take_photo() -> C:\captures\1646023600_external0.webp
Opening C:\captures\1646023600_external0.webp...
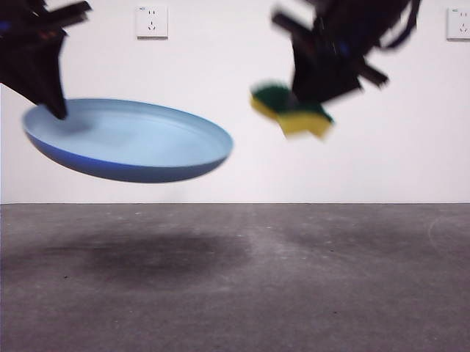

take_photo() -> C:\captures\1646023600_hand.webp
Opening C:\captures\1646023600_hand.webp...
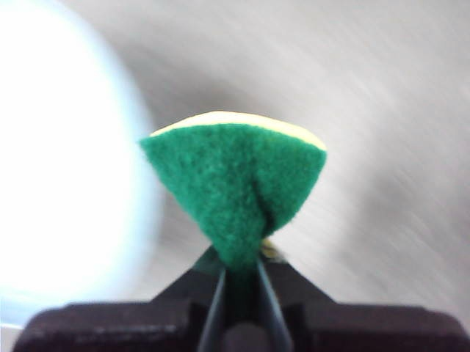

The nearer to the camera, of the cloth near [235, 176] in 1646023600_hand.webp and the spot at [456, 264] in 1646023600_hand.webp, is the cloth near [235, 176] in 1646023600_hand.webp.
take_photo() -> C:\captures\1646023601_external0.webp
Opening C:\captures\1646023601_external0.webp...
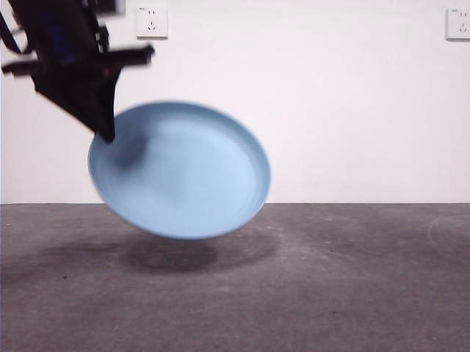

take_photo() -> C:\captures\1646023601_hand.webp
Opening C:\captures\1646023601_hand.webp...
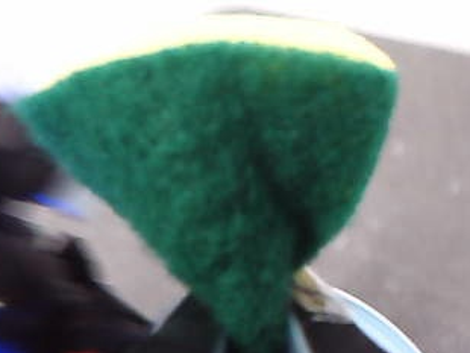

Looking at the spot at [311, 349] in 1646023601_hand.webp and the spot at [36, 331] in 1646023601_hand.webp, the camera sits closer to the spot at [311, 349] in 1646023601_hand.webp.
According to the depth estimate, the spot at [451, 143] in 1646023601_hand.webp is 69.0 centimeters from the camera.
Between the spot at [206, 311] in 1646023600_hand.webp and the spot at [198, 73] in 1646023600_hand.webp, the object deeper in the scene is the spot at [198, 73] in 1646023600_hand.webp.
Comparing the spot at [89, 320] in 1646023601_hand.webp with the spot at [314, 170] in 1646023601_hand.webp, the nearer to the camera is the spot at [314, 170] in 1646023601_hand.webp.
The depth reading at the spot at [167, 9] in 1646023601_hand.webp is 106.0 centimeters.
